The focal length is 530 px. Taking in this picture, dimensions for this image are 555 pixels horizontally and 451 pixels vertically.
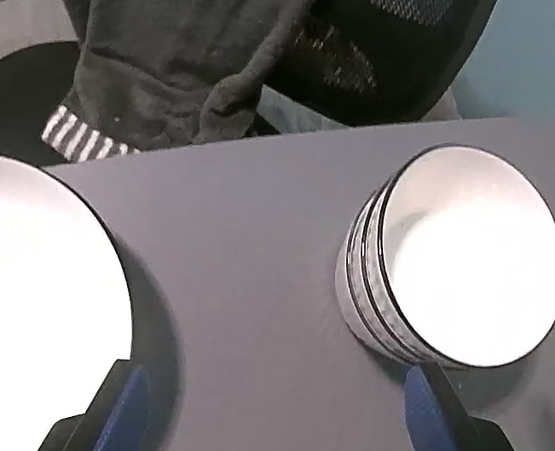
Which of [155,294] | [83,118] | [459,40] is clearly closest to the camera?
[155,294]

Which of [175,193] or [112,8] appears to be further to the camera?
[112,8]

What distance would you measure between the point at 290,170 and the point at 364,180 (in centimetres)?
5.0

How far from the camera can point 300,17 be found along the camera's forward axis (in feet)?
1.366

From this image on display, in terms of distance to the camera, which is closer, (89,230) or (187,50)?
(89,230)

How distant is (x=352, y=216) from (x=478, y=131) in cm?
13.2

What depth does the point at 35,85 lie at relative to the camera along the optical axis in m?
0.518

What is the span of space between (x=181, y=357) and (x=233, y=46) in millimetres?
297

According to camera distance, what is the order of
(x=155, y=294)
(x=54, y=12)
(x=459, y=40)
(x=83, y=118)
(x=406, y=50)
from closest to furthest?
(x=155, y=294)
(x=459, y=40)
(x=406, y=50)
(x=83, y=118)
(x=54, y=12)

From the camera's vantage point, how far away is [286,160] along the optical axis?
326 millimetres

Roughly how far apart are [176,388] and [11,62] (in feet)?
1.459

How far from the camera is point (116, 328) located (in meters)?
0.232

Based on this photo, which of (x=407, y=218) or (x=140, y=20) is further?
(x=140, y=20)

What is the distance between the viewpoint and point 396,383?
0.304 meters

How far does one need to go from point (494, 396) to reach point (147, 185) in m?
0.262

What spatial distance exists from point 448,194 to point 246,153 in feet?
0.408

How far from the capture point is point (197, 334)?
0.284 m

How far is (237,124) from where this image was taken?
1.692ft

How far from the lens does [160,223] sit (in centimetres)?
29.6

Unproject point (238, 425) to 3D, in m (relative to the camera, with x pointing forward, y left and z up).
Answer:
(0.275, 0.022, -0.111)

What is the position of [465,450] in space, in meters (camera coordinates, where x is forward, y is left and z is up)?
(0.081, -0.033, -0.039)

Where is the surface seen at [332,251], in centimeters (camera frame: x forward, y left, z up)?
(31.8, -3.4, -1.6)

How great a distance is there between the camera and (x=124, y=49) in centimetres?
49.6
